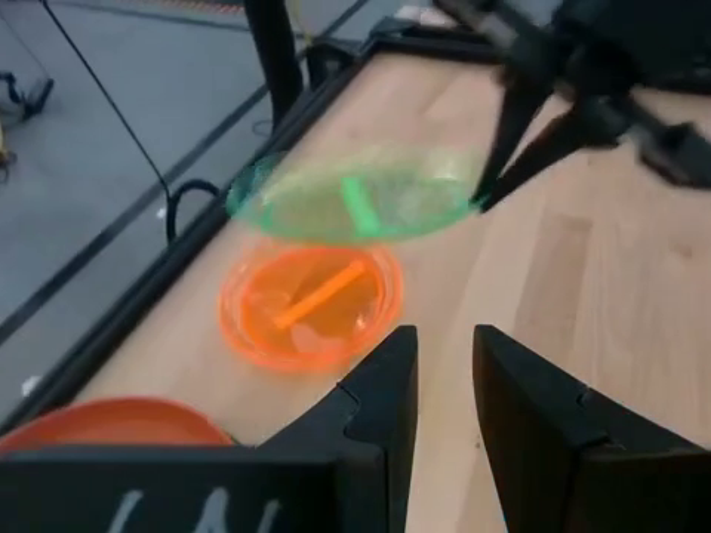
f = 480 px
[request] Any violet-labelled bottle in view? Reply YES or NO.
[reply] NO
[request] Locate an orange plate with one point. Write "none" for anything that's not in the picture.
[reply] (x=311, y=302)
